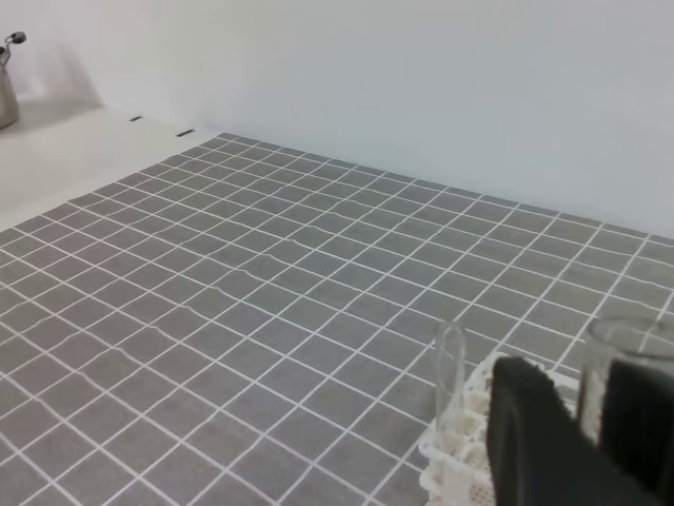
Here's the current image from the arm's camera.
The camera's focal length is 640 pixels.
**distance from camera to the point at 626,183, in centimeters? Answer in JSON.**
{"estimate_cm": 67.6}

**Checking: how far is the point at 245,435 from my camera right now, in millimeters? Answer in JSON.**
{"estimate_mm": 469}

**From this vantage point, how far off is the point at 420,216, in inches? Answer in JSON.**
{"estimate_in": 29.4}

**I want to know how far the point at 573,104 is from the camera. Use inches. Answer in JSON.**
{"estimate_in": 26.4}

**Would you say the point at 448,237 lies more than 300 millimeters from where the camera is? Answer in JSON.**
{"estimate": true}

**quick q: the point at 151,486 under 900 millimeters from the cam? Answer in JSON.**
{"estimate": true}

